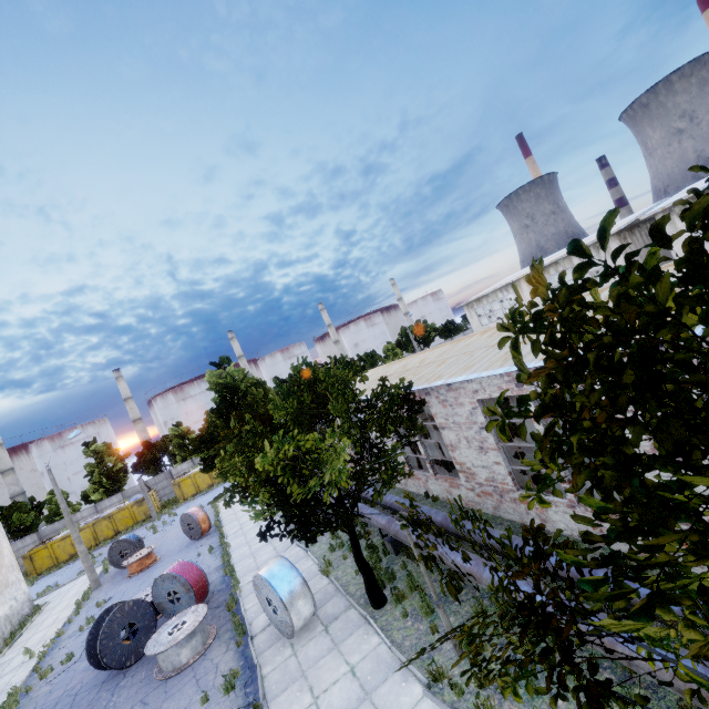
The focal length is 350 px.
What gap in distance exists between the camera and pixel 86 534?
3703 centimetres

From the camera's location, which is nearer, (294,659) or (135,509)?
(294,659)

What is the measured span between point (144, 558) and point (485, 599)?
23299 mm

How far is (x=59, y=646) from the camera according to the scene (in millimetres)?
17203

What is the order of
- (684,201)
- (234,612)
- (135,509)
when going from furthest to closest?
(135,509) → (234,612) → (684,201)

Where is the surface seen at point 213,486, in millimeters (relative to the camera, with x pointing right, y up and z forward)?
(-16983, -15918, 42625)

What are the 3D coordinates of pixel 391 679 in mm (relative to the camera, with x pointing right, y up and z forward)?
(835, -7316, 7977)

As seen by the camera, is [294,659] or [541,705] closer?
[541,705]

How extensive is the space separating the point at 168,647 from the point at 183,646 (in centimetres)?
50

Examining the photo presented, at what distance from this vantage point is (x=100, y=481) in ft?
159

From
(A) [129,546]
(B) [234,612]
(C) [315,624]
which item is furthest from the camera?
(A) [129,546]

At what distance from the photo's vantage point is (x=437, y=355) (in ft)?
59.9

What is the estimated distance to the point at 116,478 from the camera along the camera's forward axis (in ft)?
146

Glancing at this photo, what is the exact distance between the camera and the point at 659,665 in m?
5.03

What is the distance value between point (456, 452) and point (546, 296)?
12180 mm

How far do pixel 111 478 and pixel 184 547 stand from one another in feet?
94.0

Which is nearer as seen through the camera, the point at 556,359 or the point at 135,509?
the point at 556,359

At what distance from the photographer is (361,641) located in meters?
9.41

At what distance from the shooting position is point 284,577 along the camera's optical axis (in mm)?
10680

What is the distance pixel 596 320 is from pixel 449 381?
10.1 meters

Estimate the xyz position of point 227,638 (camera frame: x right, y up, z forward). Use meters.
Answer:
(-4.32, -9.67, 12.06)

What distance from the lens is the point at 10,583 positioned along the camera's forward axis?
23.1 m

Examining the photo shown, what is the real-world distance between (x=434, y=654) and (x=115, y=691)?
1137cm
